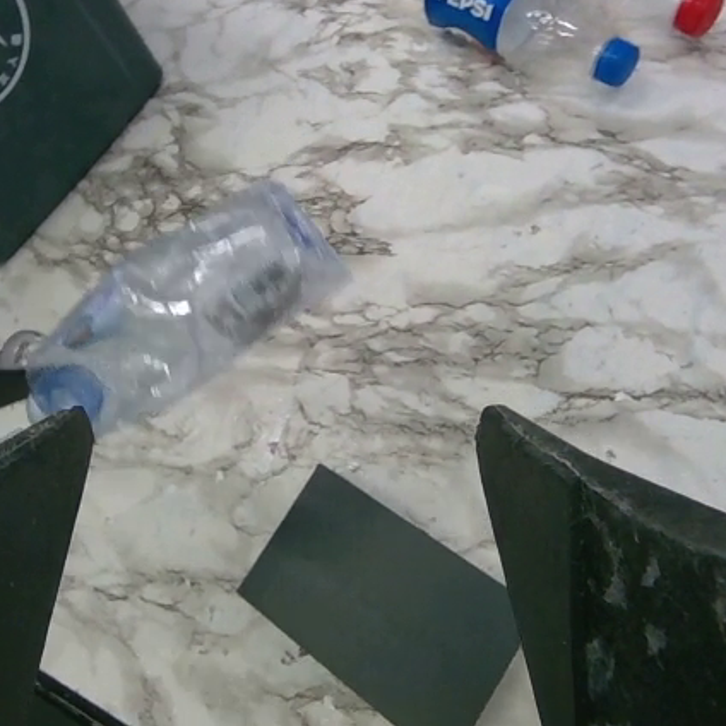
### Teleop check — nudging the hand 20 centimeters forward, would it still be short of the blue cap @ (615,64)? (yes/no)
Yes

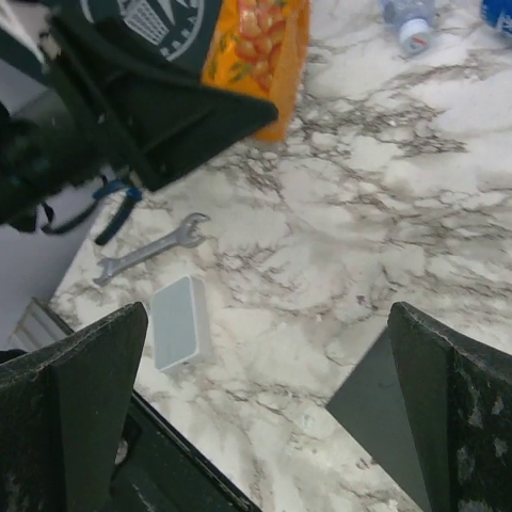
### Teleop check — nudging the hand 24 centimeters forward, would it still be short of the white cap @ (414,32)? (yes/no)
Yes

